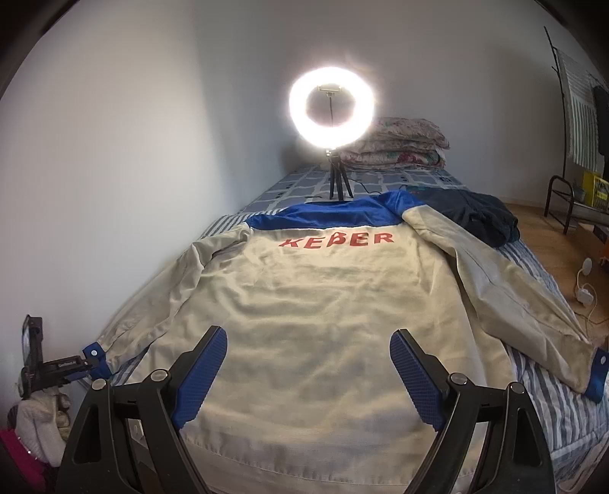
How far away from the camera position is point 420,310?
0.339 m

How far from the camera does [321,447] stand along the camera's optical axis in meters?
0.192

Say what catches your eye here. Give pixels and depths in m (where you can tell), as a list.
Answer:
- striped bed [541, 384]
- lit ring light [331, 106]
- clothes rack [564, 120]
- beige jacket [327, 304]: 0.394 m
- dark garment [480, 217]: 0.447 m

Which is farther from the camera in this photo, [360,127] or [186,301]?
[360,127]

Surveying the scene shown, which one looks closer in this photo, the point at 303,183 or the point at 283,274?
the point at 283,274

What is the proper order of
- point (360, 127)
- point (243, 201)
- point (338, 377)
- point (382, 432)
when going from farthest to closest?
point (243, 201) → point (360, 127) → point (338, 377) → point (382, 432)

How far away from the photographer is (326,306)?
39.1cm

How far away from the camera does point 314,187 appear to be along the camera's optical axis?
1.085 metres

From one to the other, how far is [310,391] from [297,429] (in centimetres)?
5.6

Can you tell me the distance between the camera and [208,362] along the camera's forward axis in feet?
0.284

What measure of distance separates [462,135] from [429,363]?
203.3 centimetres

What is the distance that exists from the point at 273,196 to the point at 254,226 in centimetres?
43.4

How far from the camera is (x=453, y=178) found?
1038 millimetres

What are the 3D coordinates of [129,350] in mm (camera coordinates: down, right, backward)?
(178, -355, -347)

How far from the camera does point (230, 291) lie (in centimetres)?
46.5

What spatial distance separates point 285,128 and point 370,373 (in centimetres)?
170.0

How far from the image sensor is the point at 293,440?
20.3cm

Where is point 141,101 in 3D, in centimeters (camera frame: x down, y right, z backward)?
(-47.9, -48.8, -44.0)
